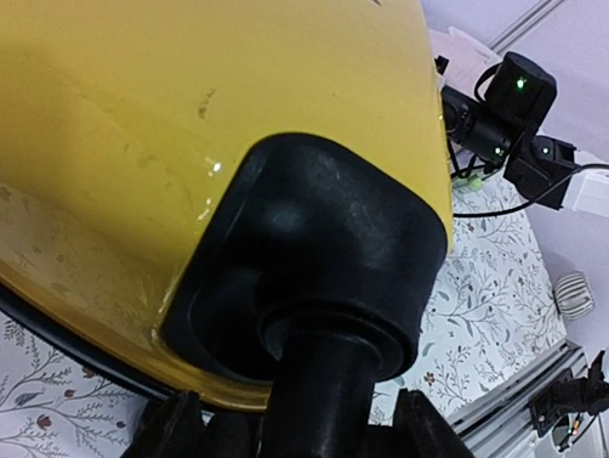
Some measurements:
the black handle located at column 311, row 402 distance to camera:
78 mm
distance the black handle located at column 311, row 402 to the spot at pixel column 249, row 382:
34 mm
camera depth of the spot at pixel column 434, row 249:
113 mm
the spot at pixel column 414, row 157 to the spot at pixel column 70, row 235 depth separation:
44 mm
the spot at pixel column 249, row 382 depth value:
107 mm
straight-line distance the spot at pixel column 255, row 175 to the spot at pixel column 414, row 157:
61 mm
